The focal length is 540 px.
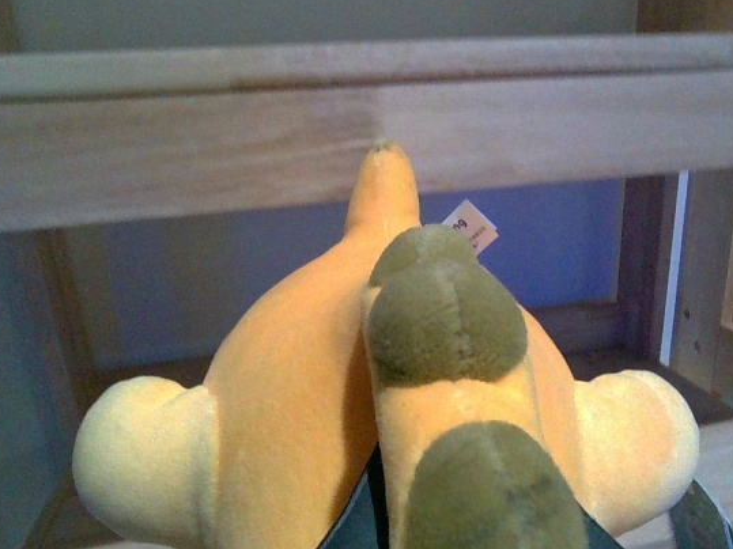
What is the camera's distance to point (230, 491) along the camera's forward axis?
0.409 ft

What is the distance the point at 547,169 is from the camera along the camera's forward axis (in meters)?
0.284

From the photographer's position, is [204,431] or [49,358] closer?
[204,431]

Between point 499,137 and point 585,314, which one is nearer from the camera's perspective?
point 499,137

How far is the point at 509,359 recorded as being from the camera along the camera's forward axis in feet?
0.248

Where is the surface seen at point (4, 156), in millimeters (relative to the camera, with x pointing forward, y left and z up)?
(244, 159, 52)

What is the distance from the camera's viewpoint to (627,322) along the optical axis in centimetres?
66.7

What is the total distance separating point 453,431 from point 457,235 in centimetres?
3.8

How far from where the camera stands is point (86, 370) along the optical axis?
56.9 centimetres

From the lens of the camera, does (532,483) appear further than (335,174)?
No

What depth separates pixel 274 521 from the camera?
0.113 m

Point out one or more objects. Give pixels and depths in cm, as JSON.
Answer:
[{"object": "wooden shelf rail", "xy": [393, 125], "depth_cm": 26.2}, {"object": "plush toy", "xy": [299, 405], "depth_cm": 12.1}]

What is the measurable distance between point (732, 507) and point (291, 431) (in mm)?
442

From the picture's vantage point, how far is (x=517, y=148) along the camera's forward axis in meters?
0.278

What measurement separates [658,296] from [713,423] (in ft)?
0.563

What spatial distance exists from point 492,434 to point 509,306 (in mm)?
21

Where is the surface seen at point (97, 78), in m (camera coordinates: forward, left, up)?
(0.240, 0.117, 0.086)

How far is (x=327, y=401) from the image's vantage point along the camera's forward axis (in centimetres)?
11.7
